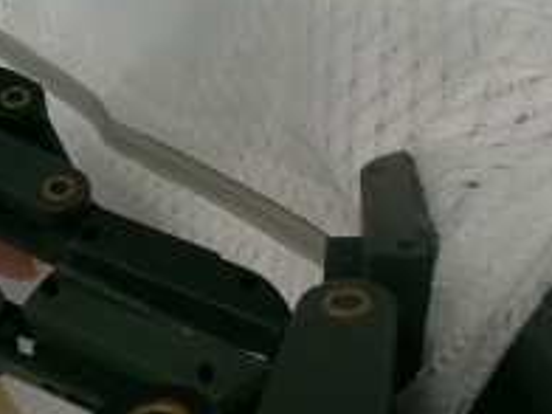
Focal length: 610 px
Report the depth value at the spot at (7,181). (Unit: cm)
Around 10.9 cm.
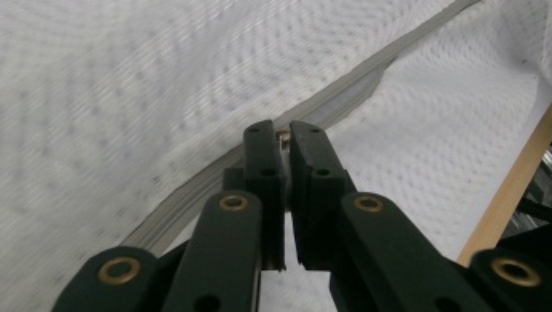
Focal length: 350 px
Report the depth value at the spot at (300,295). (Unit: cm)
Around 12.5 cm.
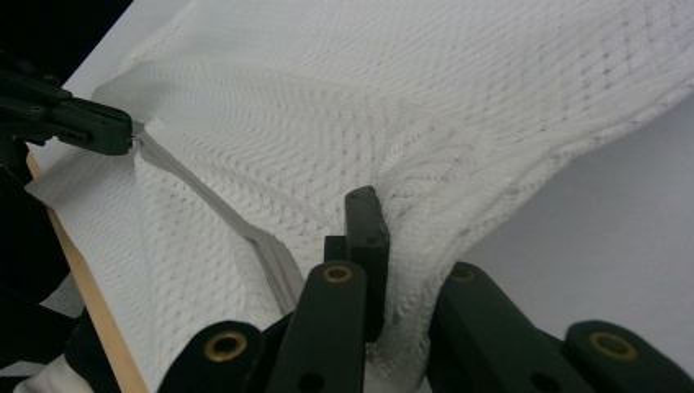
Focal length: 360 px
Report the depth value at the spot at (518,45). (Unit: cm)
Around 15.0 cm.
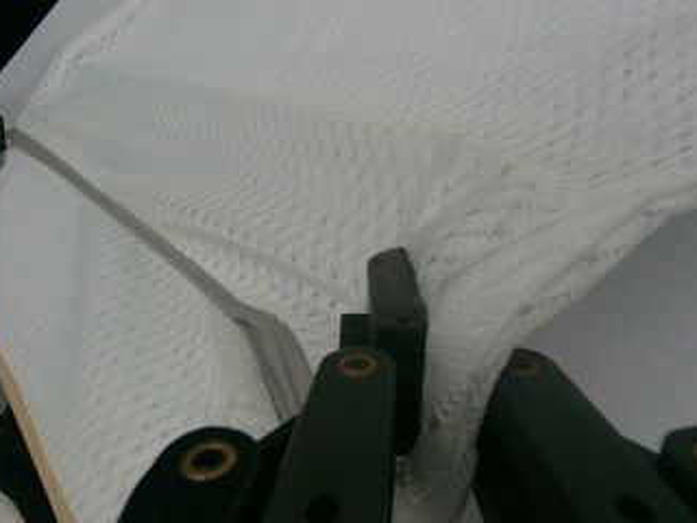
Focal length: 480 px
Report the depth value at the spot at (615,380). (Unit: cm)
Around 11.5 cm.
